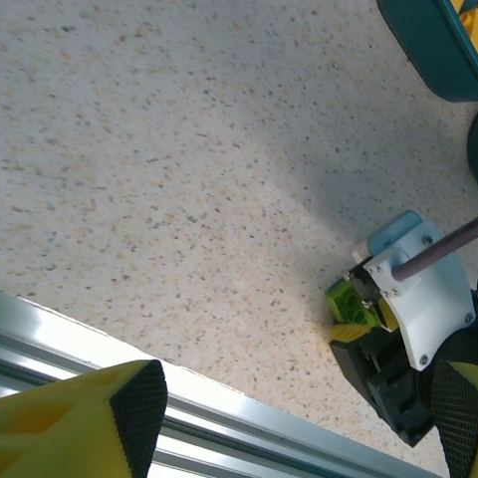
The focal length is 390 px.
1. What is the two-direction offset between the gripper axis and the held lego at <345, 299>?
35mm right, 104mm down
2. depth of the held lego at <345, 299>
299mm
